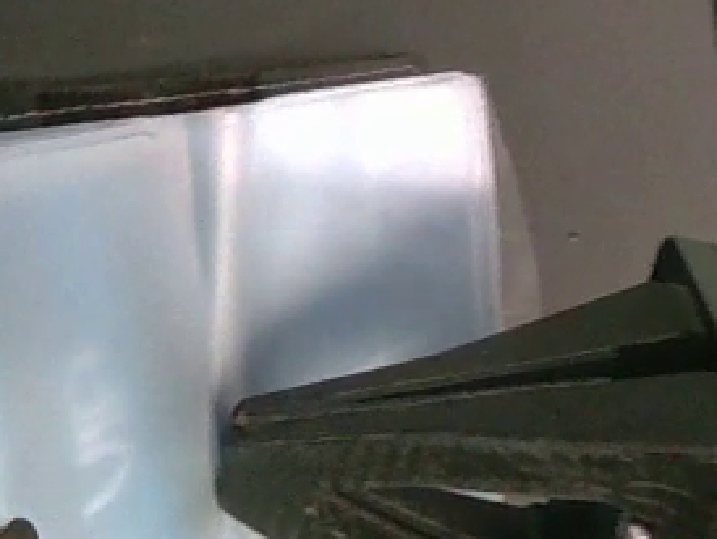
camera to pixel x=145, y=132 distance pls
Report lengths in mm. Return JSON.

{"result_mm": 148}

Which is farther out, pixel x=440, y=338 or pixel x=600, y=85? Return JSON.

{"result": "pixel x=600, y=85"}

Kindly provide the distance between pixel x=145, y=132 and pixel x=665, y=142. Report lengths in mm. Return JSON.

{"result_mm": 245}

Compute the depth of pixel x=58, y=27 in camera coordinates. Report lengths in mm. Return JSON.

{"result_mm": 149}

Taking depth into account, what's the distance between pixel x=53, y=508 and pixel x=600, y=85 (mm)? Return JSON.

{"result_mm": 222}

